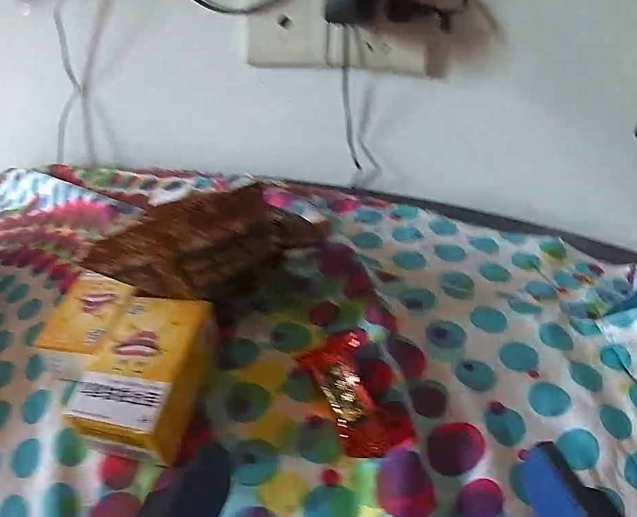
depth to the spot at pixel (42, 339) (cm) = 20
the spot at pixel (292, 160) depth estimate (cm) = 42
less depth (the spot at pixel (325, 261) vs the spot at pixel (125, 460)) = spot at pixel (125, 460)
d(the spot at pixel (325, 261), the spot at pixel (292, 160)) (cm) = 17
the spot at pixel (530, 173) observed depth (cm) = 34
